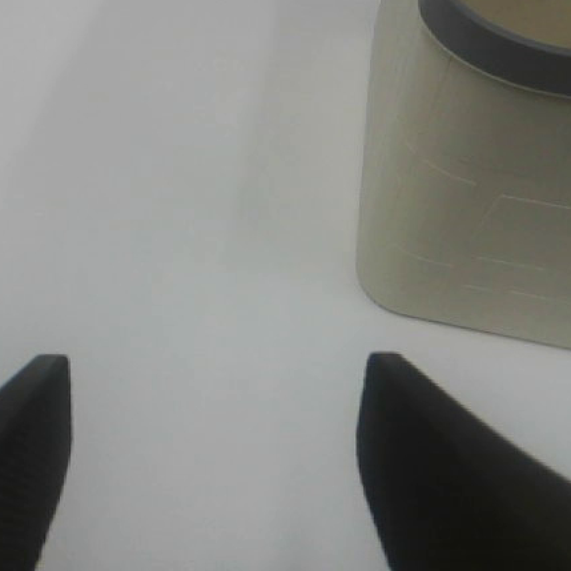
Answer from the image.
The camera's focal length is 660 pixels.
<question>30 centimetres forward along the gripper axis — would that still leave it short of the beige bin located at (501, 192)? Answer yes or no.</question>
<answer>no</answer>
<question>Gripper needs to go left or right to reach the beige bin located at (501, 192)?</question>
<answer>right</answer>
